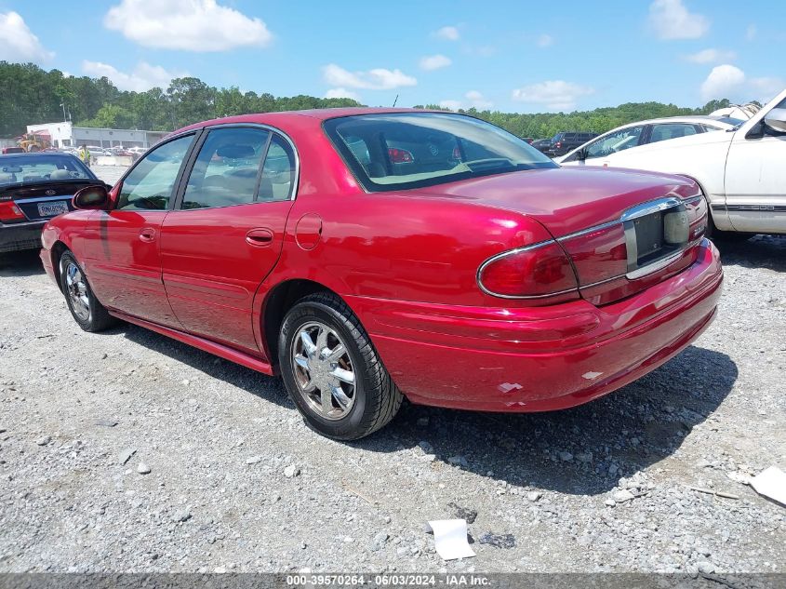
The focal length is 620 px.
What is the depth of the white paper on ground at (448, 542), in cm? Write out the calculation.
Opposite edges: (446, 519), (457, 559)
Actual span ~ 15.6 cm
Apparent span = sqrt((457 - 446)**2 + (559 - 519)**2) = 41 px
Distance = focal length * actual span / apparent span = 620 * 15.6 / 41 = 235.9 cm
